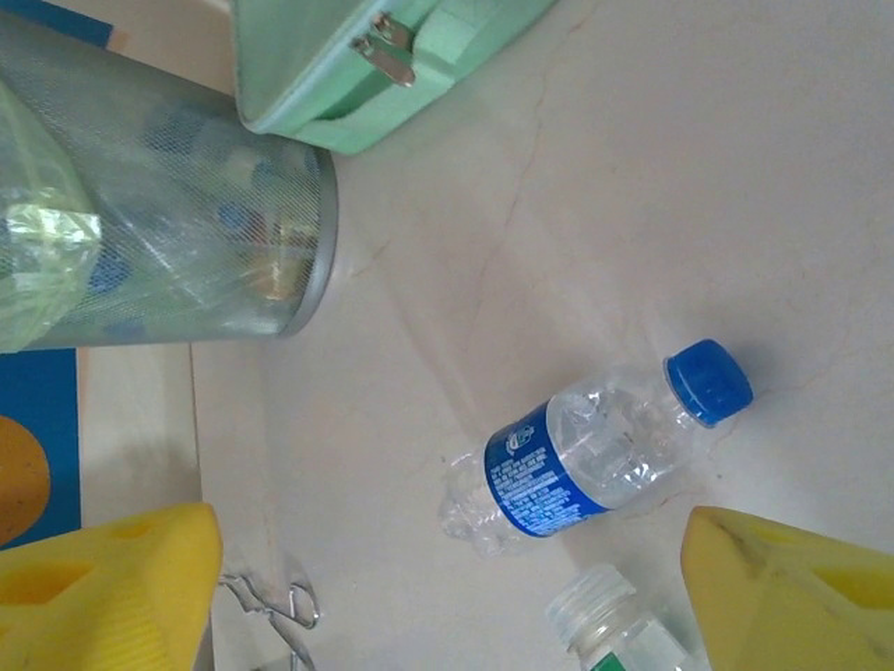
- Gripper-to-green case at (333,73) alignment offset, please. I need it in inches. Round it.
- Left 3 in; up 3 in
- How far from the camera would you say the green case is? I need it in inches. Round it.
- 13 in
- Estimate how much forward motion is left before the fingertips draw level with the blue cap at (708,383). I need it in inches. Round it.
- 4 in
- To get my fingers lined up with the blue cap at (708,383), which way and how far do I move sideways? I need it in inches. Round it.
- Right 4 in
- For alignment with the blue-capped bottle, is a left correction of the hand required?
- No
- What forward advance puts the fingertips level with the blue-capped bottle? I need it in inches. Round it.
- 4 in
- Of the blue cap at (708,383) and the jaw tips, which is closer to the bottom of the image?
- The jaw tips
